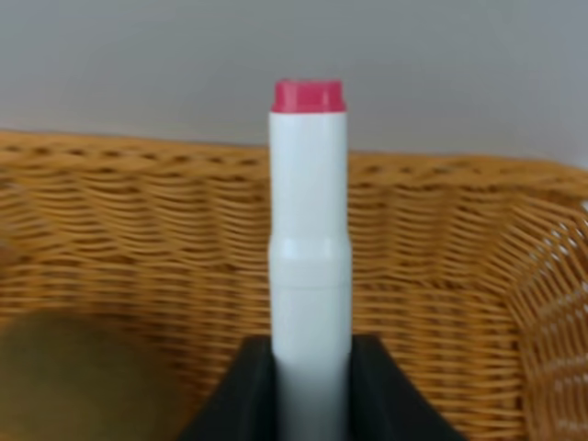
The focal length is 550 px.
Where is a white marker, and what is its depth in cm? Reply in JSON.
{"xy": [309, 243], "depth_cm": 9.5}
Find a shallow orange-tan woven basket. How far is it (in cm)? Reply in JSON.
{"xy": [140, 233], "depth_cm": 25.4}
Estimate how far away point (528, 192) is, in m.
0.221
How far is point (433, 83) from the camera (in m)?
0.196
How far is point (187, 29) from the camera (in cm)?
18.3
